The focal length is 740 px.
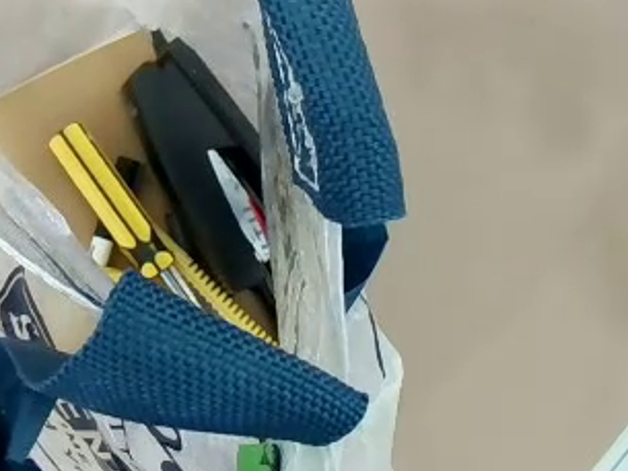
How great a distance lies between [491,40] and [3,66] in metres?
0.280

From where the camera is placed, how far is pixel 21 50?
350 mm

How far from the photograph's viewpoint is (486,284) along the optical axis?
1.456ft

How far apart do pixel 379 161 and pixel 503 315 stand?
0.348 meters

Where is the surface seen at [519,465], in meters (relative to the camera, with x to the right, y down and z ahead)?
(0.137, 0.150, 0.460)

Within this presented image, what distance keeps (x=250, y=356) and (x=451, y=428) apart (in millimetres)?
351

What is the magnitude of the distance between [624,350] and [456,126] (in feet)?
0.670

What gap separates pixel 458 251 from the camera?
43.5cm

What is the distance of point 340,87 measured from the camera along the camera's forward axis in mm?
122

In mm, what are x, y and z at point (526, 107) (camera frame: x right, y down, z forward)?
(132, -82, 448)

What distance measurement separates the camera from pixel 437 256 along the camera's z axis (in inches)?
16.94

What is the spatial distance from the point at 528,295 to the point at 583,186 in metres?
0.083

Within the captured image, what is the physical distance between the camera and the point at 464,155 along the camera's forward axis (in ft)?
1.423

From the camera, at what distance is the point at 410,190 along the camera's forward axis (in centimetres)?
42.2

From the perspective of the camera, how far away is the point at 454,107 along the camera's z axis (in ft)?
1.411

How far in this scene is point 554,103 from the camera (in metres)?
0.455

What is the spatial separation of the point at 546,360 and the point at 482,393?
5.2 cm

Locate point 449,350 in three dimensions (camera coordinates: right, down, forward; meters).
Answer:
(0.082, 0.068, 0.436)
